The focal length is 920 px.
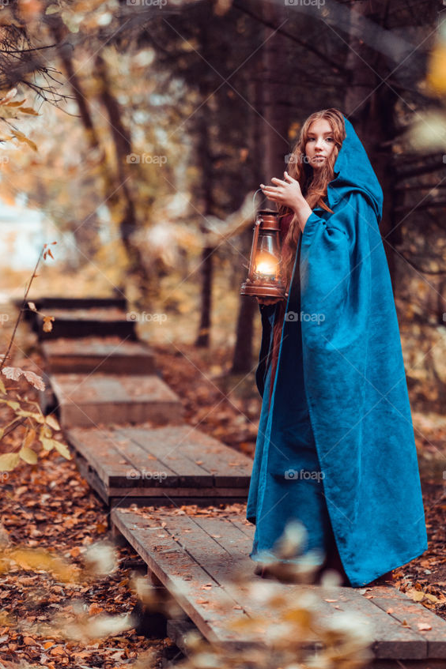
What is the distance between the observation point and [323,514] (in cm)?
409

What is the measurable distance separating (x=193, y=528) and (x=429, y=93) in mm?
3830

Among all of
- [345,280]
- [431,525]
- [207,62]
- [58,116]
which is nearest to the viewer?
[345,280]

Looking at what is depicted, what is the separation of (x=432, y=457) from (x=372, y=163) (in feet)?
8.97

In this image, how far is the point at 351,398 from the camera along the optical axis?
13.1ft

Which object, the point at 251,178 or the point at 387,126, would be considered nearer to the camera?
the point at 387,126

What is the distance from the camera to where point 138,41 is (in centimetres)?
934

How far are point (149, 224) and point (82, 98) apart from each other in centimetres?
224

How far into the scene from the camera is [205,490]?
5753 millimetres

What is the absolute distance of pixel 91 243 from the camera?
627 inches

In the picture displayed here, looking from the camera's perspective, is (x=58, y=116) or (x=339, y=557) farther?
(x=58, y=116)

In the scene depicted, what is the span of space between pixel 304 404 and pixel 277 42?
5.00 m

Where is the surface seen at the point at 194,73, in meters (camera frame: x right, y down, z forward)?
(-0.30, -2.81, 9.74)

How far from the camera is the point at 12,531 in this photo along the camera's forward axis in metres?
6.04

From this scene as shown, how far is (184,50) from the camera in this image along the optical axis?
9572mm

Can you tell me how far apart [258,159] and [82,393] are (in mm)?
3527

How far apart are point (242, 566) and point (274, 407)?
0.76 metres

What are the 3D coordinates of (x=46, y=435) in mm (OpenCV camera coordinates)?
(-771, 439, 4089)

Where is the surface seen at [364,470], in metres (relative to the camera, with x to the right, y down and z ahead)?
(0.62, 0.60, 4.09)

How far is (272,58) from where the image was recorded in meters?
8.21

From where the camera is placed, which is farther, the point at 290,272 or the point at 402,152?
the point at 402,152

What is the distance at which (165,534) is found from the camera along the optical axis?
4906mm

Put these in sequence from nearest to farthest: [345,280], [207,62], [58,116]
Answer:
[345,280] < [207,62] < [58,116]
